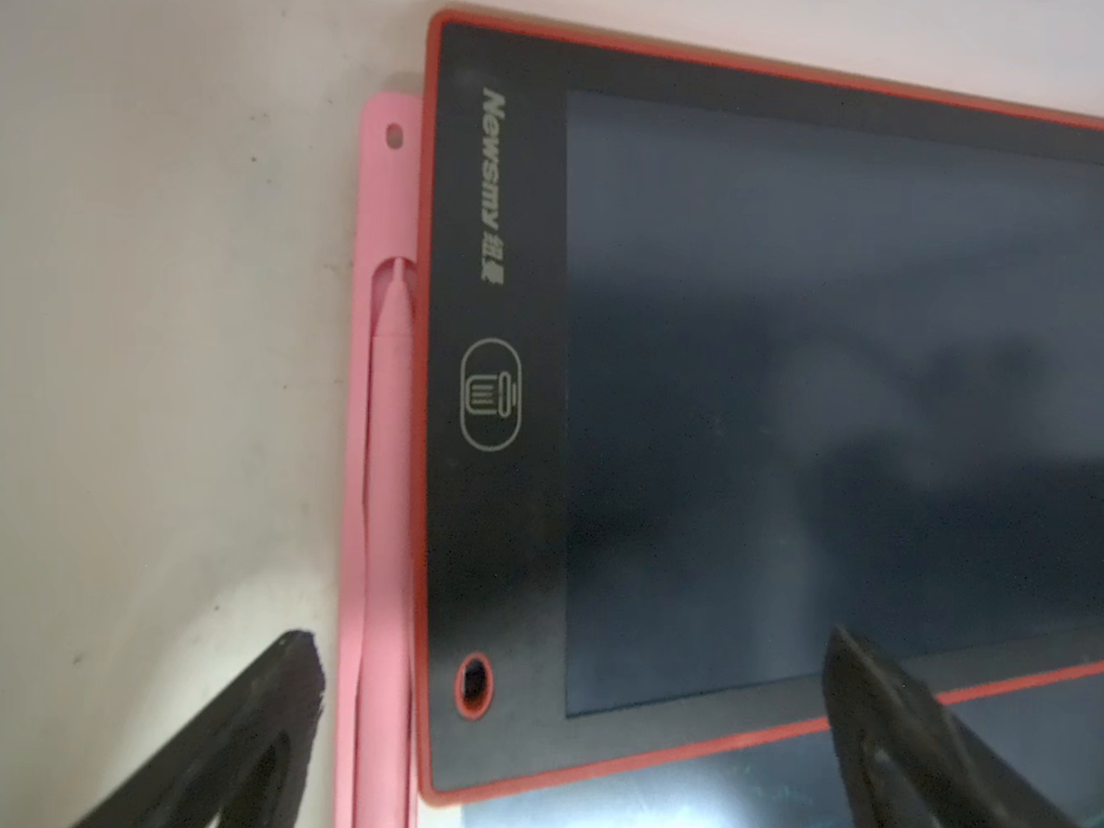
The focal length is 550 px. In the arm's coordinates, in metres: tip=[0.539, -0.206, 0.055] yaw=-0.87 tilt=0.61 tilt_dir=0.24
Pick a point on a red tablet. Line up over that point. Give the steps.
Red tablet: pixel (808, 323)
Spot straight below the gripper: (530, 612)
Gap right in the picture ≈ 0.066 m
Gap up in the picture ≈ 0.057 m
Picture right, in the arm's axes = (cos(yaw), sin(yaw)) = (cos(-0.87), sin(-0.87)) = (0.645, -0.764)
Picture up, in the arm's axes = (-sin(yaw), cos(yaw)) = (0.764, 0.645)
Move = gap right · picture right + gap up · picture up = 0.066 · (0.645, -0.764) + 0.057 · (0.764, 0.645) = (0.086, -0.014) m
Target = tip + move = (0.539, -0.206) + (0.086, -0.014) = (0.625, -0.220) m
Distance to move = √(0.086² + (-0.014)²) = 0.087 m
Lined up already (within 0.02 m)? 0.087 ≥ 0.02, so no
